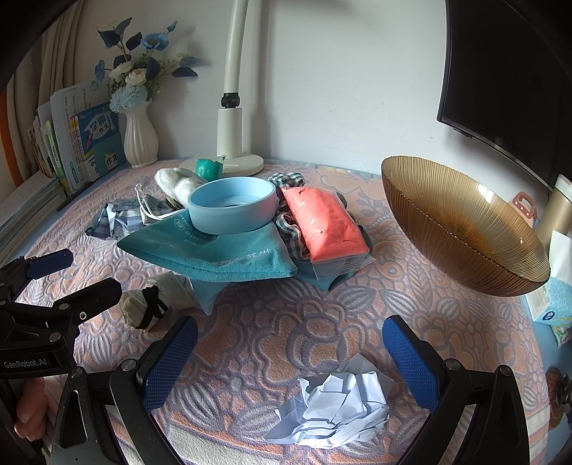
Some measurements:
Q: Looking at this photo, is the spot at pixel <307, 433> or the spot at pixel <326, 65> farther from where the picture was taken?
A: spot at pixel <326, 65>
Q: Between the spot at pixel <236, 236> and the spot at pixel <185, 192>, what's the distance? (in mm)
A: 116
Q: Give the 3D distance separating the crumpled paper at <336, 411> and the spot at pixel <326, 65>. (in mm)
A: 485
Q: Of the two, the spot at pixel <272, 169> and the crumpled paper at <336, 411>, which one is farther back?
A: spot at pixel <272, 169>
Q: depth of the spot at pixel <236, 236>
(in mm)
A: 135
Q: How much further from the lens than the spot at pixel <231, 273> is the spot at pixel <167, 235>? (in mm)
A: 22
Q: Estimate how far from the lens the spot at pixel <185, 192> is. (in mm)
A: 205
